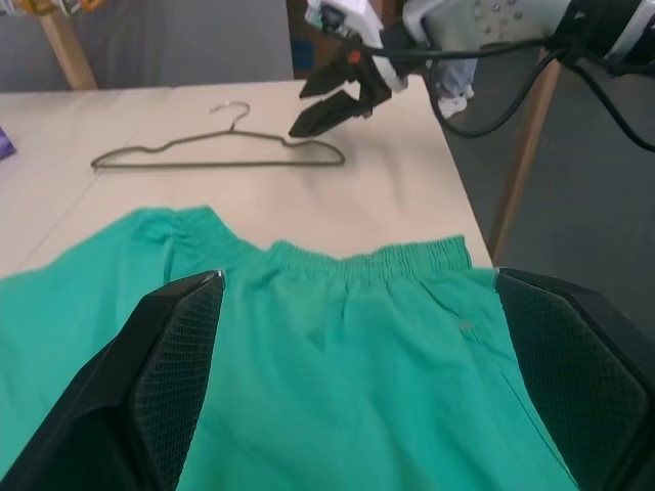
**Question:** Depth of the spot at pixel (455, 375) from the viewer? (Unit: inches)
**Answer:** 8.3 inches

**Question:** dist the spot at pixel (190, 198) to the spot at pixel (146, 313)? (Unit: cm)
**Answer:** 33.5 centimetres

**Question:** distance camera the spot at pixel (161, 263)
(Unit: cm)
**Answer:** 29.4 centimetres

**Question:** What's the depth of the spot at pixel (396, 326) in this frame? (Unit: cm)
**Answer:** 23.5 centimetres

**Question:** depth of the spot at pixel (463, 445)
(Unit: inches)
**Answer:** 7.4 inches

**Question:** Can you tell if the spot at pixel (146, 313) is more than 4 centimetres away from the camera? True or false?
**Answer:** true

